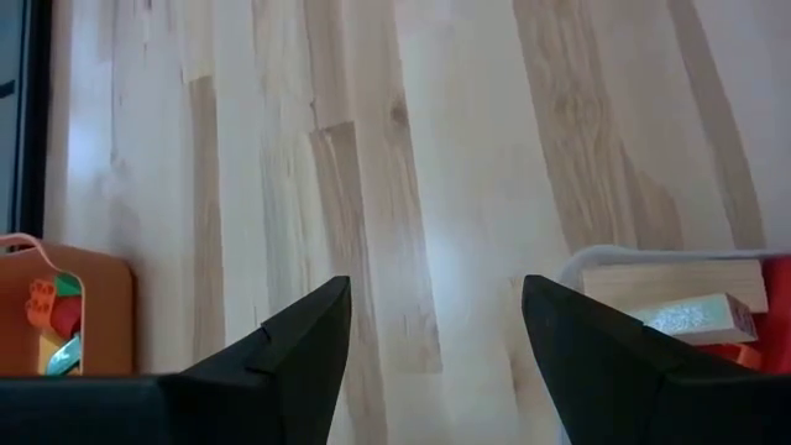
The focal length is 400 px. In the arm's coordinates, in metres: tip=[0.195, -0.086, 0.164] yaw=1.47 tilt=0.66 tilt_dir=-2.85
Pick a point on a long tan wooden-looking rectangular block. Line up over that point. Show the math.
Long tan wooden-looking rectangular block: at (633, 286)
Going straight down, the gripper lands at: (488, 315)
Error right in the image: about 0.076 m
Error up in the image: about 0.012 m
Image right, in the arm's axes = (cos(yaw), sin(yaw)) = (cos(1.47), sin(1.47)) = (0.101, 0.995)
Image up, in the arm's axes = (-sin(yaw), cos(yaw)) = (-0.995, 0.101)
Move = error right * image right + error up * image up = 0.076 * (0.101, 0.995) + 0.012 * (-0.995, 0.101) = (-0.004, 0.077) m
Target = tip + move = (0.195, -0.086) + (-0.004, 0.077) = (0.191, -0.009) m
Distance to move = sqrt((-0.004)^2 + 0.077^2) = 0.077 m
Lined up to begin with (within 0.02 m)? 0.077 >= 0.02, so no
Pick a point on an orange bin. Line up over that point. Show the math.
Orange bin: at (103, 272)
Going straight down, the gripper lands at: (488, 315)
Error right in the image: about -0.309 m
Error up in the image: about 0.037 m
Image right, in the arm's axes = (cos(yaw), sin(yaw)) = (cos(1.47), sin(1.47)) = (0.101, 0.995)
Image up, in the arm's axes = (-sin(yaw), cos(yaw)) = (-0.995, 0.101)
Move = error right * image right + error up * image up = -0.309 * (0.101, 0.995) + 0.037 * (-0.995, 0.101) = (-0.068, -0.304) m
Target = tip + move = (0.195, -0.086) + (-0.068, -0.304) = (0.127, -0.390) m
Distance to move = sqrt((-0.068)^2 + (-0.304)^2) = 0.312 m
Lined up to begin with (within 0.02 m)? 0.312 >= 0.02, so no
